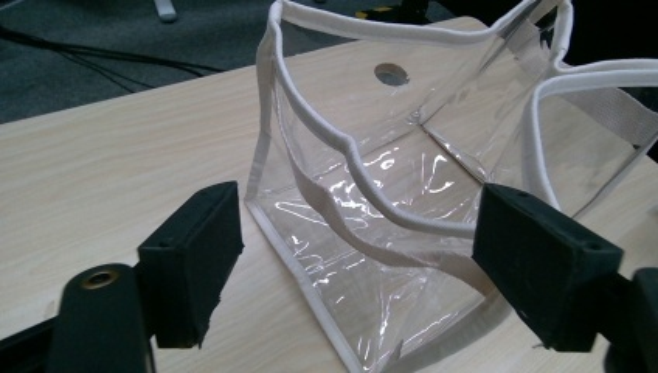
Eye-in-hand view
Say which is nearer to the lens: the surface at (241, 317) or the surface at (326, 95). Closer: the surface at (241, 317)
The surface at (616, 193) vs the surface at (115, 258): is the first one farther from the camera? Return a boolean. True
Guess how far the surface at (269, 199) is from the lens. Its depth is about 34.3 centimetres.
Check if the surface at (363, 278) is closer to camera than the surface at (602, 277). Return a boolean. False
